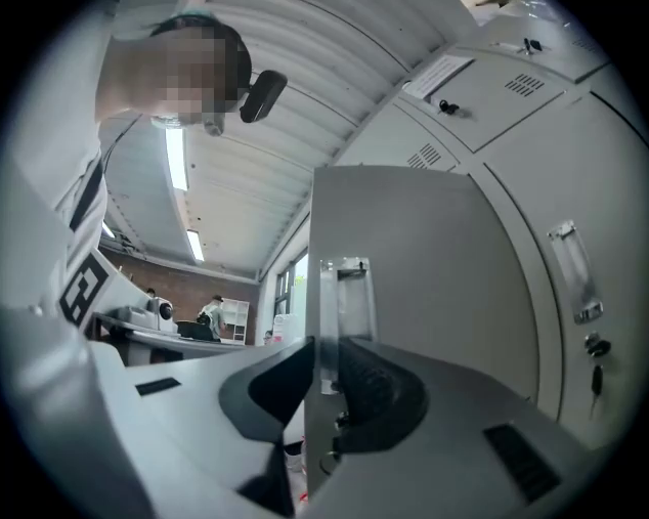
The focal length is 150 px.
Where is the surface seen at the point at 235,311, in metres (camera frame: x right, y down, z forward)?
(-2.276, 1.344, 3.552)

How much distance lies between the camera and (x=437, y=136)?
0.747 ft

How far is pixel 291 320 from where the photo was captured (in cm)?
131.0

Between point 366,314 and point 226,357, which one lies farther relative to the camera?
point 366,314

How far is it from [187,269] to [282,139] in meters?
4.116

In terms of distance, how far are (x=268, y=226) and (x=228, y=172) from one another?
3.827 feet

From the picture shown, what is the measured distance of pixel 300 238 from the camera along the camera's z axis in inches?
98.42

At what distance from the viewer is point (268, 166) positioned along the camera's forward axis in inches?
65.13

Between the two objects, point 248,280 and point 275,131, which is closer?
point 275,131

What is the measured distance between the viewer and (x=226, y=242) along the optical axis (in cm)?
297.2

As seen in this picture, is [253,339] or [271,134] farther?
[253,339]

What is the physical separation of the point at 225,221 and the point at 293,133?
191.5 cm

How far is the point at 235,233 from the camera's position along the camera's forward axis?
2.752m

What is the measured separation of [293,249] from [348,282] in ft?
9.032

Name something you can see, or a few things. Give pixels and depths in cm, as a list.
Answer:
- recessed handle (345, 296): 12.3 cm

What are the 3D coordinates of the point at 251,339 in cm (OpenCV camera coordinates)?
(-188.0, 205.1, 349.9)

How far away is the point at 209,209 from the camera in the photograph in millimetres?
2140

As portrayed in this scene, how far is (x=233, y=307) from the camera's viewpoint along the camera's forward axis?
3.563m
